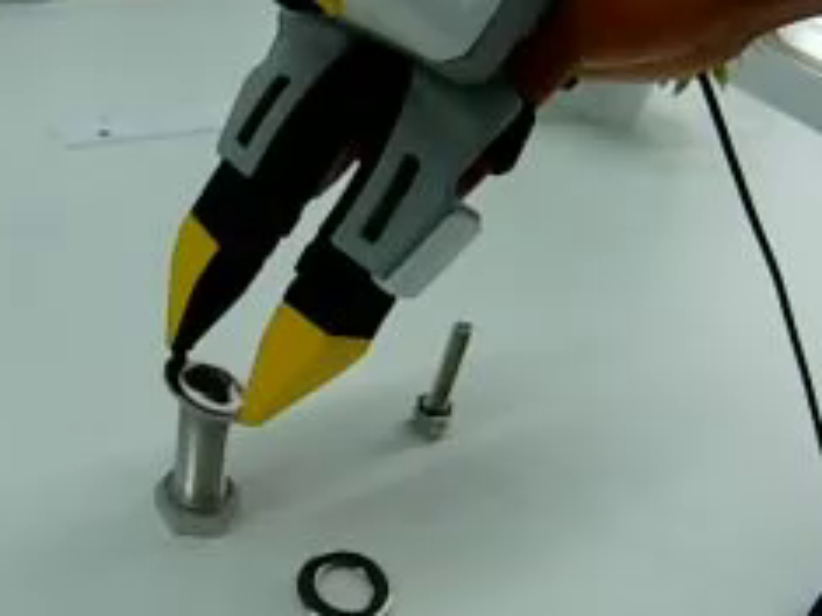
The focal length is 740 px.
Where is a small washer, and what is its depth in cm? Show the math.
Position in the image: (327, 610)
Edge pixels: (299, 589), (390, 589)
Span in the image = 390 - 299 = 91 px
Physical span ≈ 3.5 cm
Distance from the camera = focal length * physical span / span in the image = 740 * 3.5 / 91 = 28.5 cm
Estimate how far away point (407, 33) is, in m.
0.16
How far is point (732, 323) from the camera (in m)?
0.53
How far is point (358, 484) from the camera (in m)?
0.32
